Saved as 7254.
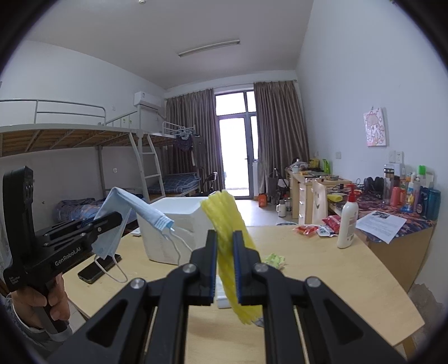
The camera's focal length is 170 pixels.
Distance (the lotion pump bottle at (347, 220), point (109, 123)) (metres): 2.9
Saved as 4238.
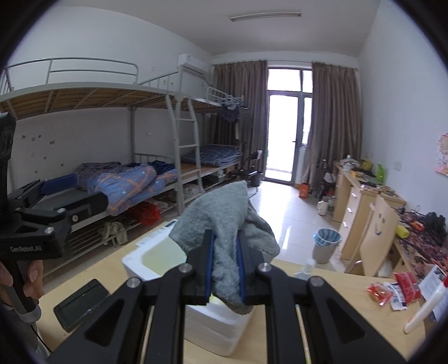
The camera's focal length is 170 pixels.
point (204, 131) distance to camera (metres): 3.8
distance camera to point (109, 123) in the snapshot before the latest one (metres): 2.0
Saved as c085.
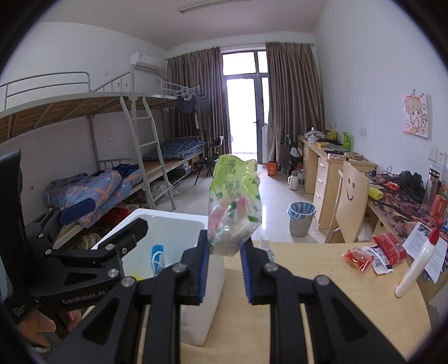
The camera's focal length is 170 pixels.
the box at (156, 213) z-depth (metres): 0.3
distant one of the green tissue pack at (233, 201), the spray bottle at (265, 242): spray bottle
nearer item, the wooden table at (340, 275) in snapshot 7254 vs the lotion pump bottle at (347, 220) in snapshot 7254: wooden table
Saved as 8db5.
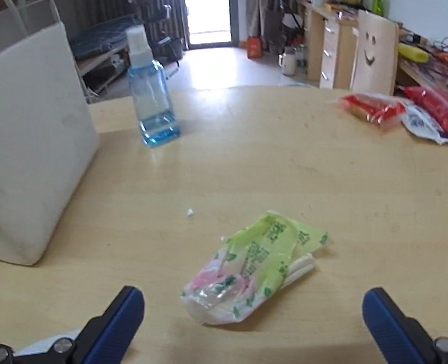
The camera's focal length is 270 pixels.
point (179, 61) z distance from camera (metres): 2.9
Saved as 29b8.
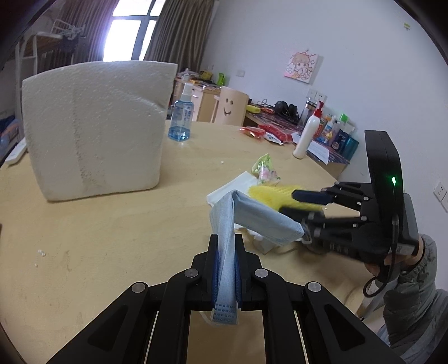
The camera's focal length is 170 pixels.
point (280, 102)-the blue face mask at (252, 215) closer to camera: blue face mask at (252, 215)
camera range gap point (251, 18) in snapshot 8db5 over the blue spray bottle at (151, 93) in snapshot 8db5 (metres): 2.6
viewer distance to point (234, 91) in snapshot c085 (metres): 3.2
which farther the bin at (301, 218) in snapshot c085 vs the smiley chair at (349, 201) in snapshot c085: bin
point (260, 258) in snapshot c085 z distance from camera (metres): 0.1
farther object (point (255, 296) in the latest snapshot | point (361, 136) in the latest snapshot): point (361, 136) in the latest snapshot
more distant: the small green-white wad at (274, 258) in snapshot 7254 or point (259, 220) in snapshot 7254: point (259, 220) in snapshot 7254
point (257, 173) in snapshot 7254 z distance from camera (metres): 3.8
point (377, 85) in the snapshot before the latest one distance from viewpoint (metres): 0.7
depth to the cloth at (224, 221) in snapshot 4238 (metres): 0.1
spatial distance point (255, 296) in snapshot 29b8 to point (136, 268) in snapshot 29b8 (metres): 0.1
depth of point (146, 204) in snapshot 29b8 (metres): 0.2
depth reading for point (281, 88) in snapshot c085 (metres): 2.7
